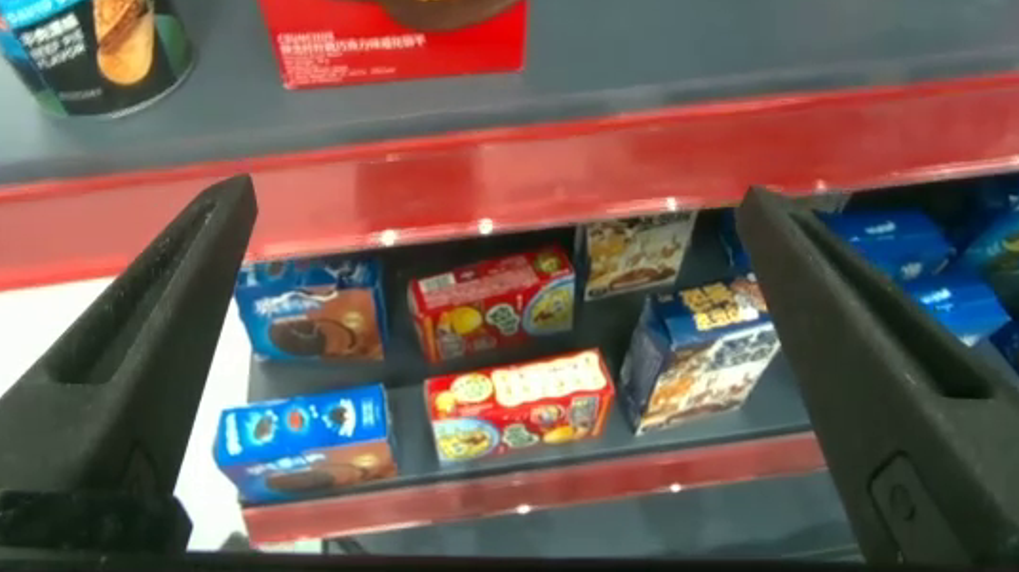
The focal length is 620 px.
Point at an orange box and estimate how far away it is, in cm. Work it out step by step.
Location: (508, 409)
Edge pixels: (432, 422), (613, 389)
Span in the image = sqrt((613 - 432)^2 + (422 - 389)^2) = 184 px
Physical span: about 14.5 cm
Depth = focal length * physical span / span in the image = 620 * 14.5 / 184 = 48.9 cm
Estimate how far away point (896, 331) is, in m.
0.088
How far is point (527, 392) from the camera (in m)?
0.484
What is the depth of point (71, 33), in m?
0.218
